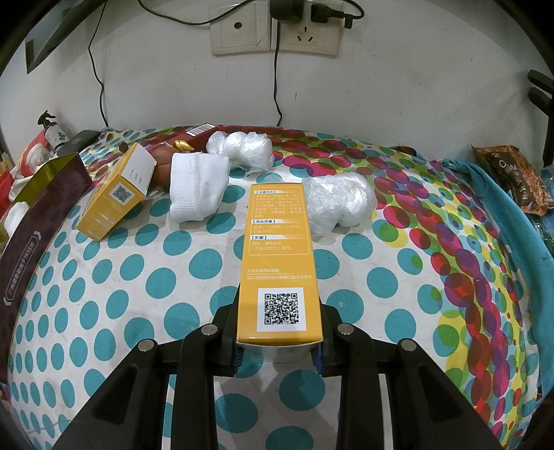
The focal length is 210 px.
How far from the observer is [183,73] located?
0.775 ft

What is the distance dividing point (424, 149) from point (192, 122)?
378 mm

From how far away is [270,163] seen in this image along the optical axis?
202 millimetres

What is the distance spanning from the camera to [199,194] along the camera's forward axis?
144 mm

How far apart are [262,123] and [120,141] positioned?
28.0cm

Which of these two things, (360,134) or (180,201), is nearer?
(180,201)

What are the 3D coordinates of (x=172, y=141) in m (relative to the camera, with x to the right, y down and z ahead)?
(-0.116, -0.104, 0.201)

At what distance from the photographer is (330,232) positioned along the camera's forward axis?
6.35 inches

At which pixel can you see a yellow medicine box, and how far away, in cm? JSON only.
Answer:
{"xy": [278, 256], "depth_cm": 9.0}

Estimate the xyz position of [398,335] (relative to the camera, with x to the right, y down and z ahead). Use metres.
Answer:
(0.077, 0.064, 0.108)

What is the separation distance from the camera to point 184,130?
0.962 ft

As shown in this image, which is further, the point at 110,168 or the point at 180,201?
the point at 110,168

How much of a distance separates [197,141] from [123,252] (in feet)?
0.483

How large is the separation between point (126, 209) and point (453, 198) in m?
0.349

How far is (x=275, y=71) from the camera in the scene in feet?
0.723

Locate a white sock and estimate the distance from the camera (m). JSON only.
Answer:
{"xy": [197, 188], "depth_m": 0.144}

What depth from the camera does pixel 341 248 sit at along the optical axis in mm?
152

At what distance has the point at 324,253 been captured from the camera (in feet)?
0.489

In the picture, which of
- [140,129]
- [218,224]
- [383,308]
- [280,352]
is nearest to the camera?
[280,352]
